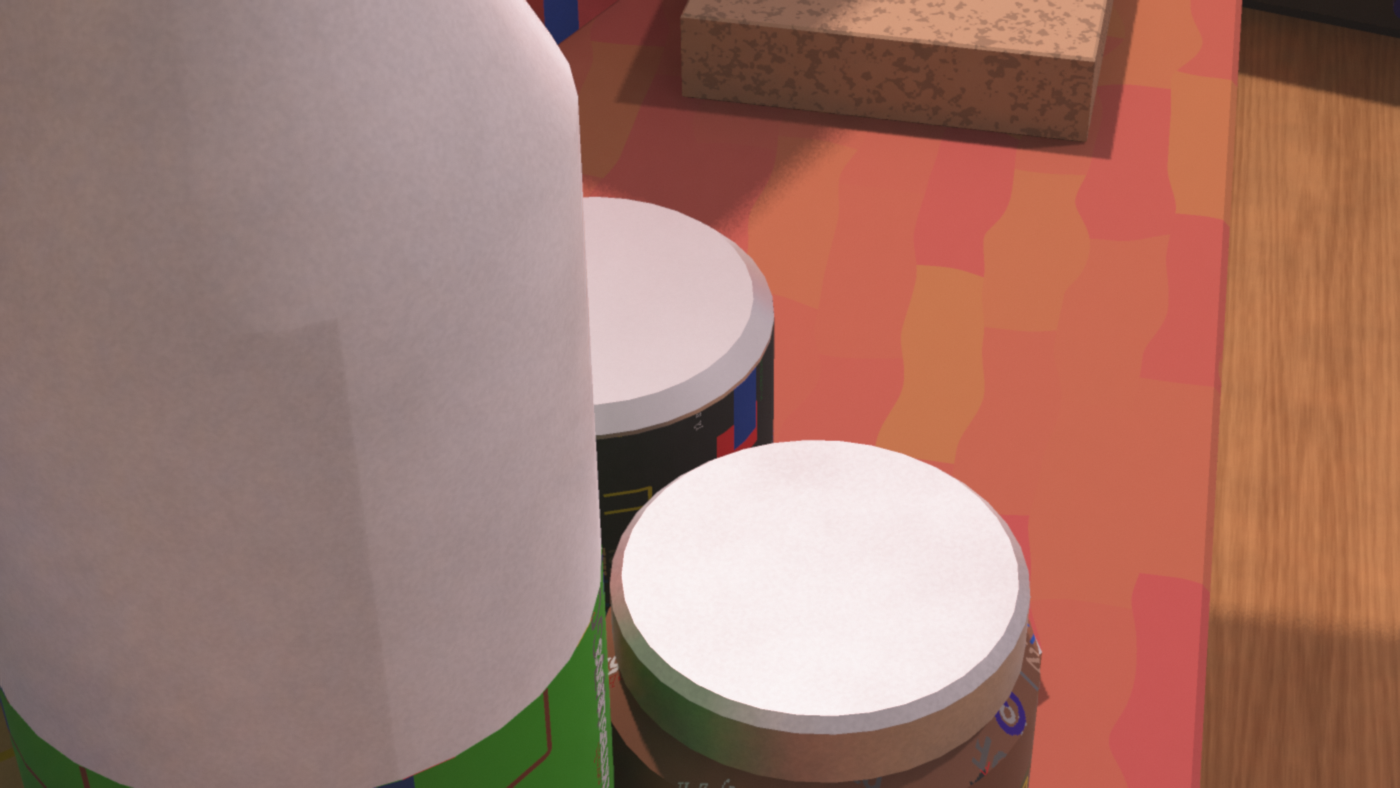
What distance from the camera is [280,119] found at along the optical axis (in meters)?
0.273

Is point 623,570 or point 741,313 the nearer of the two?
point 623,570

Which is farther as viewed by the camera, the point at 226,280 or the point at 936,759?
the point at 936,759

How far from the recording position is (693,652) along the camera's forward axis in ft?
1.283

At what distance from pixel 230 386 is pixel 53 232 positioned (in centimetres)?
2.6

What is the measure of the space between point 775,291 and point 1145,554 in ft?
0.436

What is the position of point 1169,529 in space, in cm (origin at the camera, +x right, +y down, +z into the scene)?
(11.1, 3.2, 59.0)

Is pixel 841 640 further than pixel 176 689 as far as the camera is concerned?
Yes

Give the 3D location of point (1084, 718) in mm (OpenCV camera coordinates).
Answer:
(84, 71, 544)

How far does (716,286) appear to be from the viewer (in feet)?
1.586

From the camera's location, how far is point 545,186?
296 millimetres

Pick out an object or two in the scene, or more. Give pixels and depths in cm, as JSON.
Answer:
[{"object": "jar", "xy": [820, 628], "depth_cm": 39.5}]

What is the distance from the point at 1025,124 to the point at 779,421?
0.477ft

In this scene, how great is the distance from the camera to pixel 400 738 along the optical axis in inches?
12.72

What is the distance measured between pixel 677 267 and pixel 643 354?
28 millimetres

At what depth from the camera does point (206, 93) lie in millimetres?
270

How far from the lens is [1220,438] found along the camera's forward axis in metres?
1.861

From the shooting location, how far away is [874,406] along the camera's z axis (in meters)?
0.626
